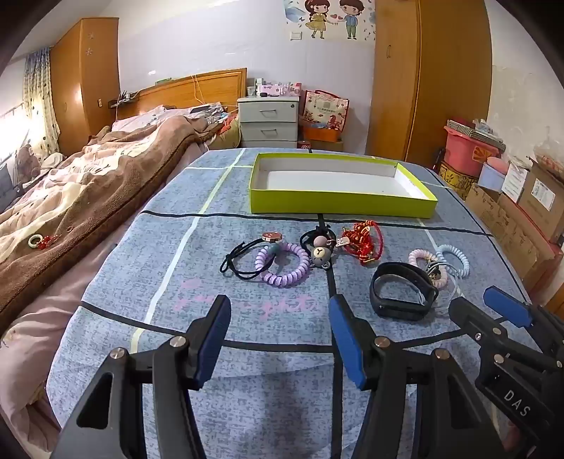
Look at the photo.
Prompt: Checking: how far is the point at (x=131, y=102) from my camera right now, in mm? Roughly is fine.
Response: 1464

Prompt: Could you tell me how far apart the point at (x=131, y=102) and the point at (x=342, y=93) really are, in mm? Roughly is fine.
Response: 2020

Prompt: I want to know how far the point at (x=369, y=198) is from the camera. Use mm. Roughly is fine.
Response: 259

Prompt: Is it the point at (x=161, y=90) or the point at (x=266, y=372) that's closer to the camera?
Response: point at (x=266, y=372)

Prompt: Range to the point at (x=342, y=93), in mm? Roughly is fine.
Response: 1435

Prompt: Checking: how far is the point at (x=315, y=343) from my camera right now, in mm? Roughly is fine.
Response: 145

